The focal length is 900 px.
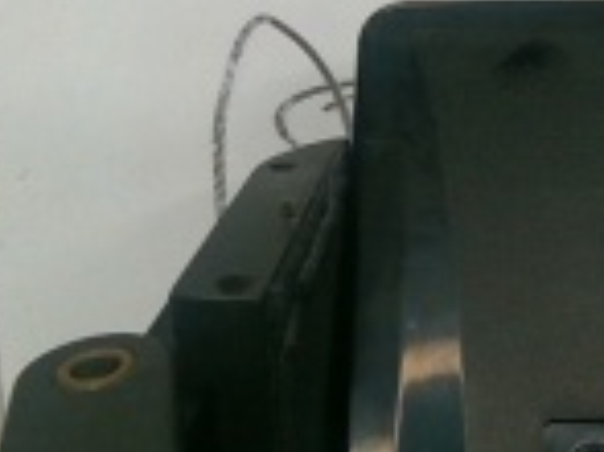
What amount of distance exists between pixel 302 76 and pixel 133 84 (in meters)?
0.027

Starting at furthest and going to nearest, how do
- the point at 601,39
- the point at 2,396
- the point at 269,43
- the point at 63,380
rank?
the point at 269,43 > the point at 2,396 > the point at 601,39 > the point at 63,380

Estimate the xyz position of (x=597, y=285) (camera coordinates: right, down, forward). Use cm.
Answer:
(2.8, 0.6, 8.1)

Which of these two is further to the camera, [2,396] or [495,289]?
[2,396]

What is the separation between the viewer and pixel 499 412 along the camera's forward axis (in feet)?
0.251

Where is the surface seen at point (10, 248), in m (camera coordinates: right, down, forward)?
(-0.041, 0.003, 0.140)

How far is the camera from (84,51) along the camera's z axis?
6.16 inches

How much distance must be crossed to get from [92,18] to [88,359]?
99mm

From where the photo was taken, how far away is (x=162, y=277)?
13.4cm

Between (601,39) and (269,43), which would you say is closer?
(601,39)

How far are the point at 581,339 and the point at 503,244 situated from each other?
0.48 inches

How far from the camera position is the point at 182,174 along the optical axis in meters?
0.142

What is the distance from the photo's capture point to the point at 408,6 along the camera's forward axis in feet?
0.333

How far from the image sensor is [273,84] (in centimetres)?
14.8

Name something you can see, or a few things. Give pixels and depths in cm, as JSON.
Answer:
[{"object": "black whiteboard eraser", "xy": [564, 384], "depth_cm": 7.7}]

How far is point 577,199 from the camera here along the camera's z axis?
0.085m

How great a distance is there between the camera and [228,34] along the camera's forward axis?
0.154m
